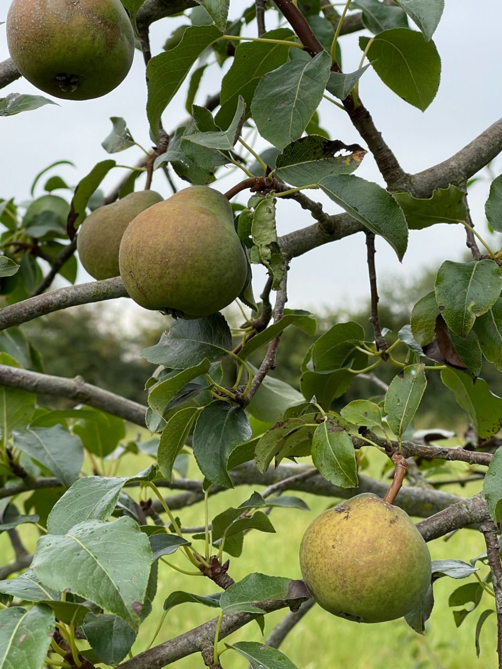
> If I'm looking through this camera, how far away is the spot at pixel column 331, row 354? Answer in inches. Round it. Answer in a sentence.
I'd say 29 inches.
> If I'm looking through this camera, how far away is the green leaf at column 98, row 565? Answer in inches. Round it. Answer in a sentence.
I'd say 18 inches.
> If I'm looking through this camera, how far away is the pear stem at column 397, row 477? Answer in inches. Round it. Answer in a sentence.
I'd say 22 inches.
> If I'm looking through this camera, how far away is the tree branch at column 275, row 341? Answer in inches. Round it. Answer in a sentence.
I'd say 26 inches.
